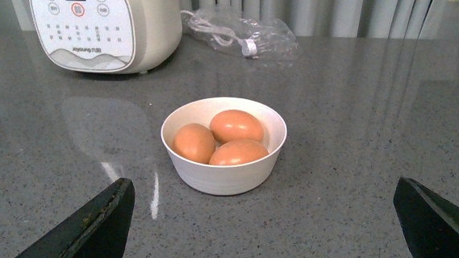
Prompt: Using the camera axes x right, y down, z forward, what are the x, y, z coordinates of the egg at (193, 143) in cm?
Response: (-3.6, 2.6, 30.0)

